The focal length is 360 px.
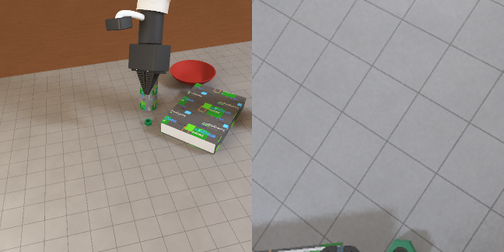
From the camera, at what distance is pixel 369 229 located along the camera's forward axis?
273mm

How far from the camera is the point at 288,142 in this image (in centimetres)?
30.0

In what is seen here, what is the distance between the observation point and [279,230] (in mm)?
289

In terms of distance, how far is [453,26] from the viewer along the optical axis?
0.29 m

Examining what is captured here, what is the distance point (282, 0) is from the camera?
1.066 ft

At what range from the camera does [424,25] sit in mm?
291
